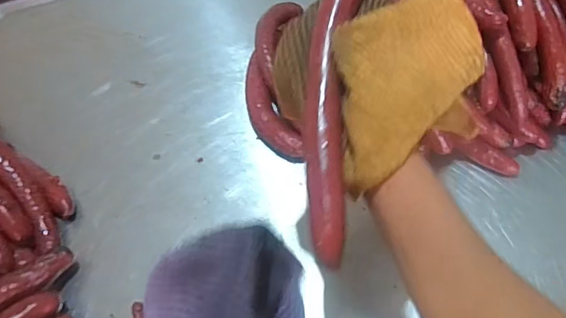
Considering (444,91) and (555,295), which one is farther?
(555,295)

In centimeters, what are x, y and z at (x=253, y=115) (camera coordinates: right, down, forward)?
(-4.6, -7.8, 84.9)

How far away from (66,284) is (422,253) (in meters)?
0.57

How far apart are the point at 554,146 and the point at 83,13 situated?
1001mm

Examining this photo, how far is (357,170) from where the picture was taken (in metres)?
0.41

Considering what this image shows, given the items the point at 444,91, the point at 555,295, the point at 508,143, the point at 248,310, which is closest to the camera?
the point at 248,310

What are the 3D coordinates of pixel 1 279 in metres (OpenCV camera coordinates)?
(-0.362, 0.156, 0.716)

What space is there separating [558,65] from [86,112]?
0.81 m

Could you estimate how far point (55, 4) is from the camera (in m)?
1.10

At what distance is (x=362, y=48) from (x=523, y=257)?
0.47m

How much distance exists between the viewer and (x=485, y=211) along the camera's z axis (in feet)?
2.36

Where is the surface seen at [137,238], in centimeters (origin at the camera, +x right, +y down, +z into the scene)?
(-21.5, 12.0, 79.2)

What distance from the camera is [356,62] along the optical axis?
0.41m

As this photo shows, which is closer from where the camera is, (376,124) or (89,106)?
(376,124)

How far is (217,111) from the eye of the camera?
34.98 inches

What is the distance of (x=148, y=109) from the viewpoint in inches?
35.50

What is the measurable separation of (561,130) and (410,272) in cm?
56.6

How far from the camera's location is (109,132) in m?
0.89

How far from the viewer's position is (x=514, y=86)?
0.67 metres

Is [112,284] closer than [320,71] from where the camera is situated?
No

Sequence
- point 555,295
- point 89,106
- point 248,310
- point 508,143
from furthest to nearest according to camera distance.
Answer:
1. point 89,106
2. point 508,143
3. point 555,295
4. point 248,310

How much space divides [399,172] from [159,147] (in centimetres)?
55.1

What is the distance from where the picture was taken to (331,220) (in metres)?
0.40
